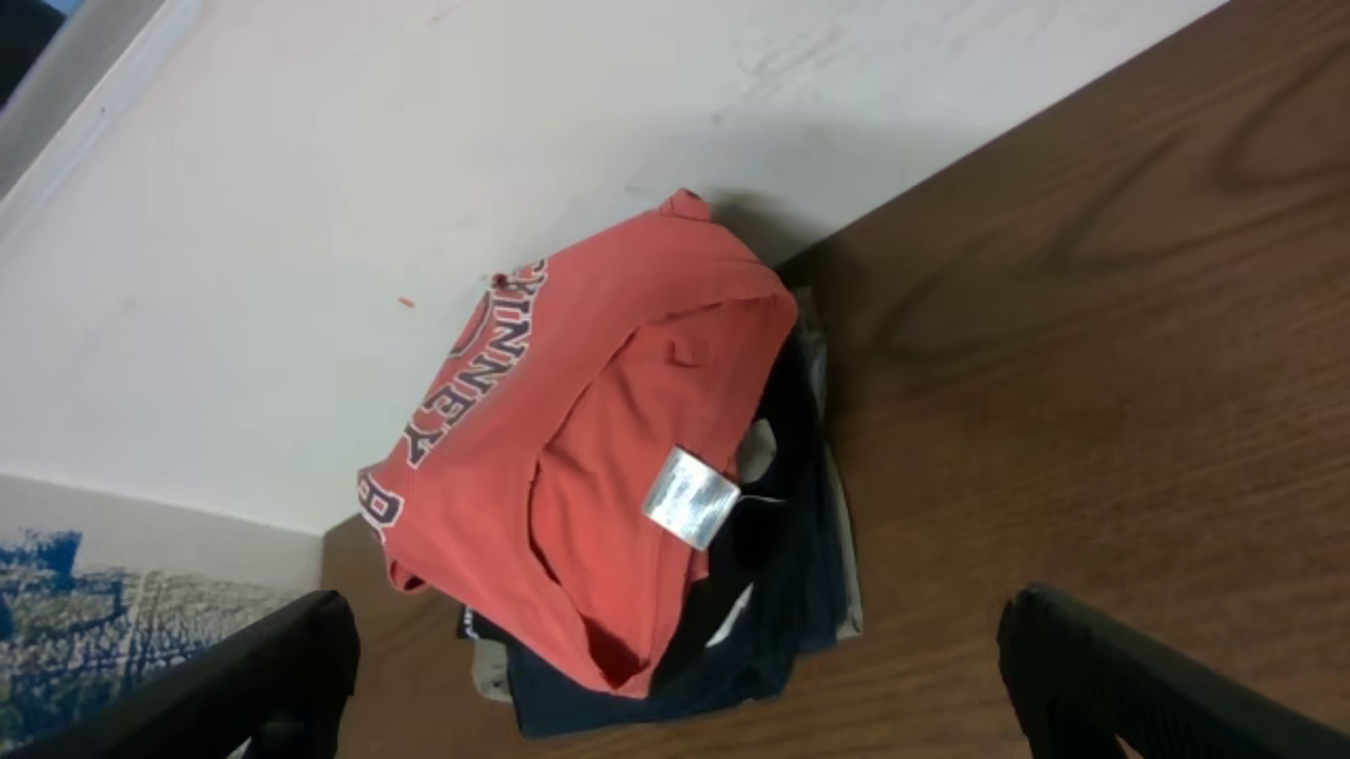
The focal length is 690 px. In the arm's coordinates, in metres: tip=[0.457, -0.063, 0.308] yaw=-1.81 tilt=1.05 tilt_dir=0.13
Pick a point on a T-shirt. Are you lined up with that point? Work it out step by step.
T-shirt: at (621, 340)
Going straight down, the gripper lands at: (1022, 708)
Offset right in the picture: about -0.120 m
Offset up in the picture: about 0.154 m
Picture right, in the arm's axes = (cos(yaw), sin(yaw)) = (cos(-1.81), sin(-1.81)) = (-0.237, -0.972)
Picture up, in the arm's axes = (-sin(yaw), cos(yaw)) = (0.972, -0.237)
Move = offset right * picture right + offset up * picture up = -0.120 * (-0.237, -0.972) + 0.154 * (0.972, -0.237) = (0.178, 0.080) m
Target = tip + move = (0.457, -0.063) + (0.178, 0.080) = (0.635, 0.017) m
Distance to move = sqrt(0.178^2 + 0.080^2) = 0.195 m
Lined up (within 0.02 m)? 0.195 >= 0.02, so no
